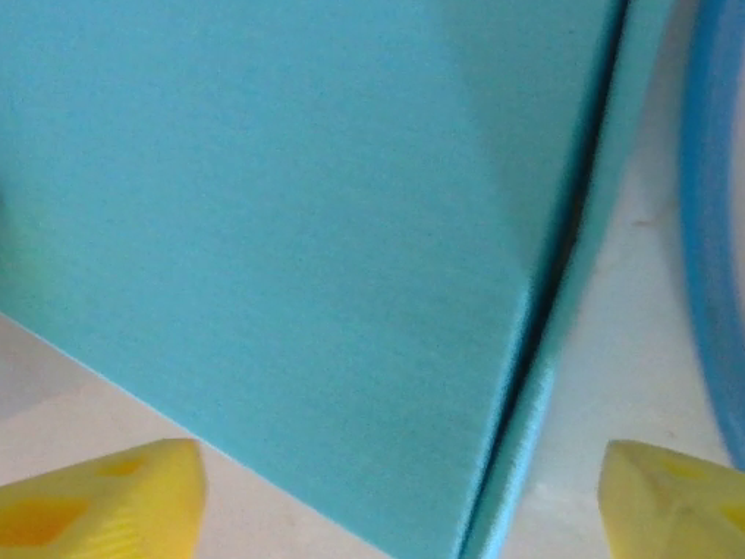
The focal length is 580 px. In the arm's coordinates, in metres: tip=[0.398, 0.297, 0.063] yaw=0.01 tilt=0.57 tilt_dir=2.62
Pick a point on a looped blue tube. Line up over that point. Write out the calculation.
Looped blue tube: at (700, 225)
Spot straight below the gripper: (450, 424)
Offset right in the picture ≈ 0.038 m
Offset up in the picture ≈ 0.039 m
Picture right, in the arm's axes = (cos(yaw), sin(yaw)) = (cos(0.01), sin(0.01)) = (1.000, 0.010)
Picture up, in the arm's axes = (-sin(yaw), cos(yaw)) = (-0.010, 1.000)
Move = offset right × picture right + offset up × picture up = 0.038 × (1.000, 0.010) + 0.039 × (-0.010, 1.000) = (0.038, 0.039) m
New position = tip + move = (0.398, 0.297) + (0.038, 0.039) = (0.436, 0.336) m
Distance to move = √(0.038² + 0.039²) = 0.054 m
Lined up already (within 0.02 m)? 0.054 ≥ 0.02, so no
